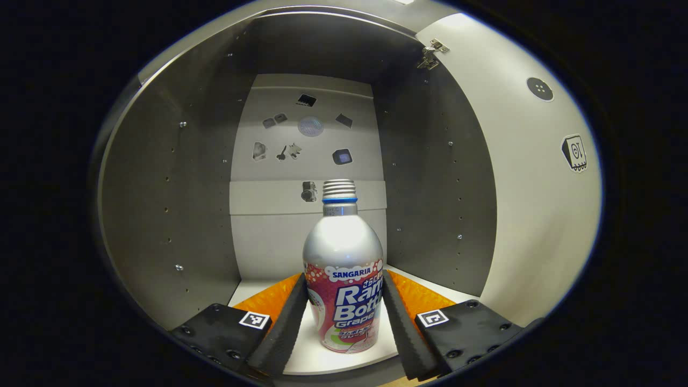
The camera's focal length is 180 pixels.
Tell me which of the spot at (259, 196) and the spot at (360, 142) is more distant from the lens.
A. the spot at (360, 142) B. the spot at (259, 196)
A. the spot at (360, 142)
Tell me which of the spot at (223, 121) and the bottle near (344, 269) is more distant from the lens.
A. the bottle near (344, 269) B. the spot at (223, 121)
B. the spot at (223, 121)
Tell me which of the spot at (486, 190) and the spot at (282, 217) is more distant from the lens.
A. the spot at (282, 217) B. the spot at (486, 190)
A. the spot at (282, 217)
Is the camera more than 79 centimetres away from the spot at (409, 230)?
A. No B. Yes
A. No
Camera-to-spot at (240, 190) range?
A. 31.3 centimetres B. 83.7 centimetres C. 51.2 centimetres D. 19.1 centimetres
A. 31.3 centimetres
how far away is the bottle near (344, 269) from the spot at (240, 190)
A. 31.5 centimetres B. 60.1 centimetres
A. 31.5 centimetres
